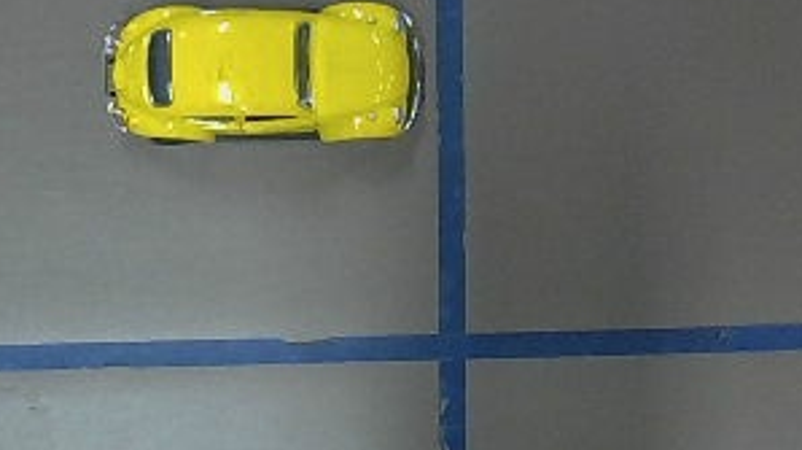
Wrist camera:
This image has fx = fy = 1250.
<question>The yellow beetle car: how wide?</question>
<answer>4.3cm wide.</answer>
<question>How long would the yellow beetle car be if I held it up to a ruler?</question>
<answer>Estimated 11.2cm.</answer>
